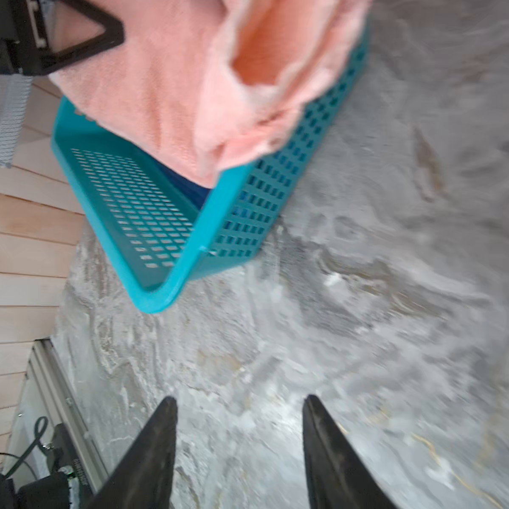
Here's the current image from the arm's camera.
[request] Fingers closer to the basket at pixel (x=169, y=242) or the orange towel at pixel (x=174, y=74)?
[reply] basket
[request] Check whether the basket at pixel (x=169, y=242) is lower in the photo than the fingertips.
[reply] no
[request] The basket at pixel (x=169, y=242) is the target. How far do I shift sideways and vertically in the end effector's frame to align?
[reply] 6.0 cm left; 2.2 cm down
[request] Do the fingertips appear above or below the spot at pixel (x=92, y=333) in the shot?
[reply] below
